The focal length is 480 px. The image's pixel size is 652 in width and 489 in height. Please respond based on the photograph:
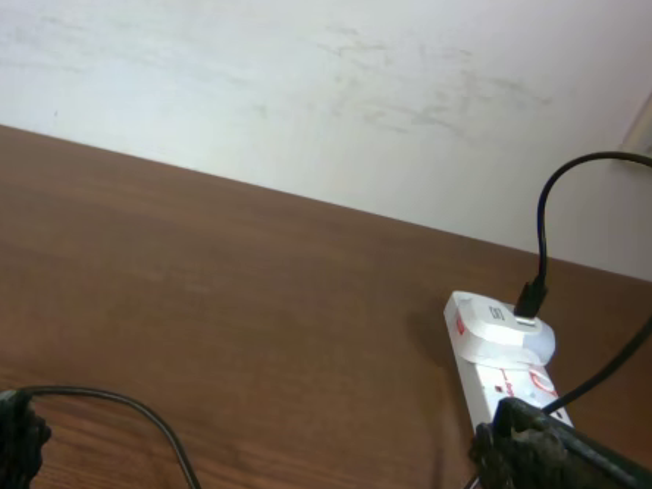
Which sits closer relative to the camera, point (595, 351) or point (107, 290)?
point (107, 290)

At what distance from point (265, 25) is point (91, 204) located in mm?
279

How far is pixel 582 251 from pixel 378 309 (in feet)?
1.168

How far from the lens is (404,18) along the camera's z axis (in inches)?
20.96

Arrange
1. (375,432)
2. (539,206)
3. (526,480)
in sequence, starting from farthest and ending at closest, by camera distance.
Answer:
(539,206), (375,432), (526,480)

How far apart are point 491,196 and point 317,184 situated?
0.712 feet

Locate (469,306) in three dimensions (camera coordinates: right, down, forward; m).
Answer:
(0.111, 0.048, 0.392)

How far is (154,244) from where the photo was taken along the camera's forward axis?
1.451ft

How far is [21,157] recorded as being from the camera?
52.2 centimetres

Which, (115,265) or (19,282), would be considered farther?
(115,265)

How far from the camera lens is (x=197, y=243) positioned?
465 mm

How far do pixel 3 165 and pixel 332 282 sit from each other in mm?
393

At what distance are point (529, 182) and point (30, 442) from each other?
24.54 inches

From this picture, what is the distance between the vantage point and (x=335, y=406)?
13.02 inches

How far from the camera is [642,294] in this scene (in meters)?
0.638

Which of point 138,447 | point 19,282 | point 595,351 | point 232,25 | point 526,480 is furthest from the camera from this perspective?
point 232,25

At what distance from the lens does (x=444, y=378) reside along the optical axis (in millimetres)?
389

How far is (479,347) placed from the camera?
36.9 centimetres

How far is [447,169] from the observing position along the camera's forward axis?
2.007ft

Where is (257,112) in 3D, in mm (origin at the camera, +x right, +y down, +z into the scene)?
(-85, -163, 583)

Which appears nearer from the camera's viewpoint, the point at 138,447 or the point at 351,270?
the point at 138,447

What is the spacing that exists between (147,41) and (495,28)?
39.4 centimetres

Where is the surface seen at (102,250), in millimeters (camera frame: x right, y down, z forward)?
(-204, 5, 411)
